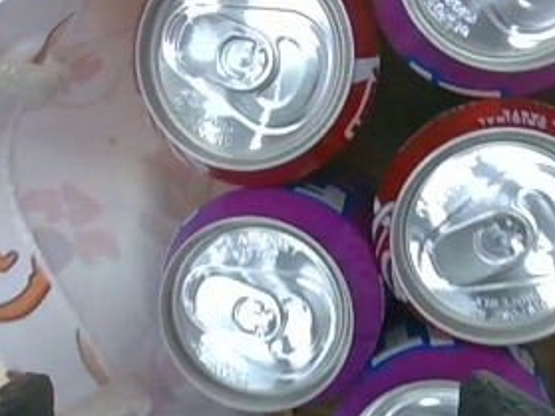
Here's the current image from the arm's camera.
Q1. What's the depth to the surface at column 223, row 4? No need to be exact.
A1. 19 cm

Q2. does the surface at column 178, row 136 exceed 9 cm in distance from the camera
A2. yes

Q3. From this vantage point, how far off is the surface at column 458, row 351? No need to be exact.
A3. 21 cm

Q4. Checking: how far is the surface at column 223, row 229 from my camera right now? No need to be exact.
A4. 21 cm

